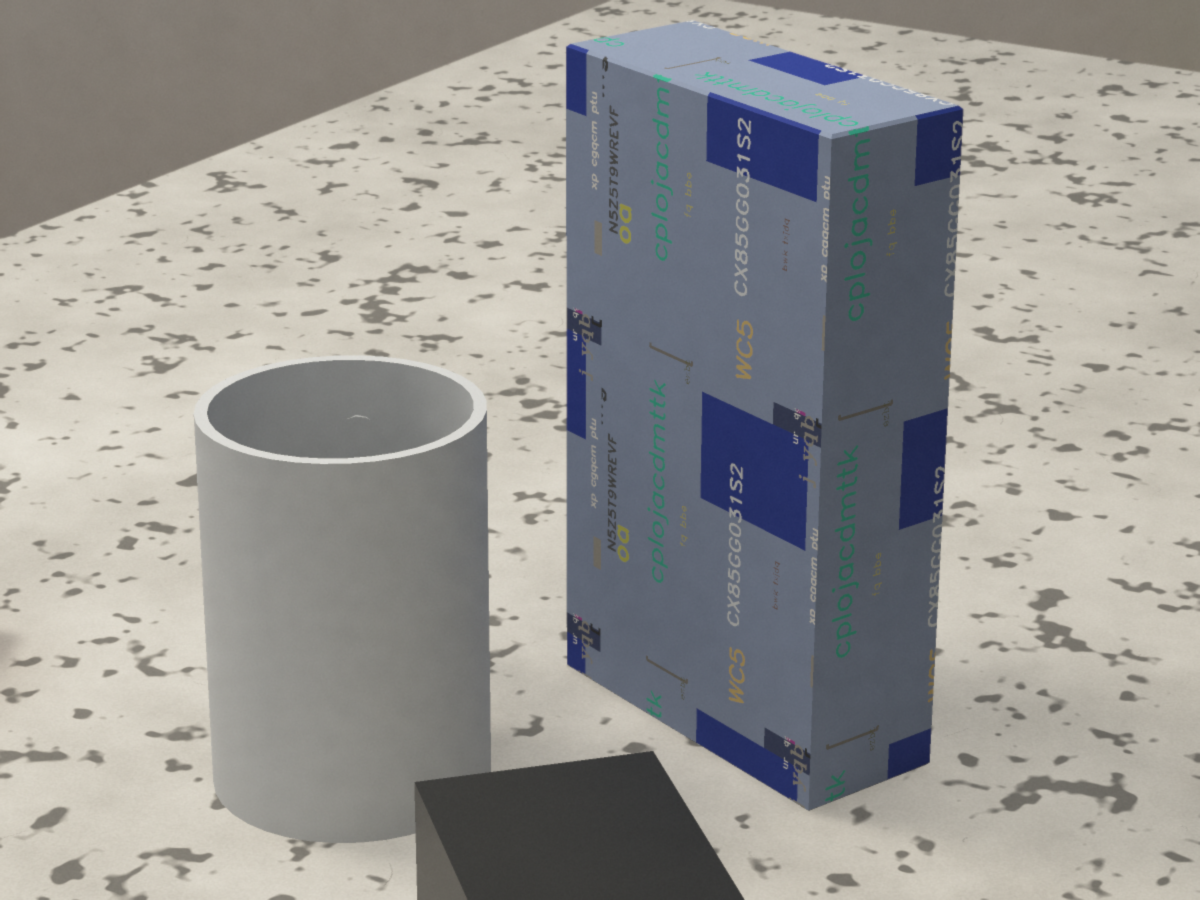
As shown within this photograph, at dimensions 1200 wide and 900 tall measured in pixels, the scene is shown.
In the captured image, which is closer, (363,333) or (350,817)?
(350,817)

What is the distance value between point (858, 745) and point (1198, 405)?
11.20 inches

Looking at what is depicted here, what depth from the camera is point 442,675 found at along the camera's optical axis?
68.5cm

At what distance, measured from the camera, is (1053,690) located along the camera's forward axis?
0.763m

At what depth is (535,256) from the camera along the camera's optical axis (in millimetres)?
1080

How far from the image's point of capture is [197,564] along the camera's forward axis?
833 millimetres

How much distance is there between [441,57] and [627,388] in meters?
2.890

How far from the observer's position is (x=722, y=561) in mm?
708

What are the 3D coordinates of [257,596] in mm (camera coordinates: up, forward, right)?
(-33, 672, -77)

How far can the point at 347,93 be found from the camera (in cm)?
359.1

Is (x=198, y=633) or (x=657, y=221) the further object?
(x=198, y=633)

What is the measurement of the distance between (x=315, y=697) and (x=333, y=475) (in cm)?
5.5

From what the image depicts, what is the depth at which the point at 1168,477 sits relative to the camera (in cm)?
89.2

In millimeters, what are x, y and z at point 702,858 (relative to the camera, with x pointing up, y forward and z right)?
(-77, 563, 19)

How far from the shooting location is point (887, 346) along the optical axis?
671 mm

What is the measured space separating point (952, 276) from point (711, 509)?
0.268 ft

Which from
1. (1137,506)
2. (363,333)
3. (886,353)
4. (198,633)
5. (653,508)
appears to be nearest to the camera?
(886,353)
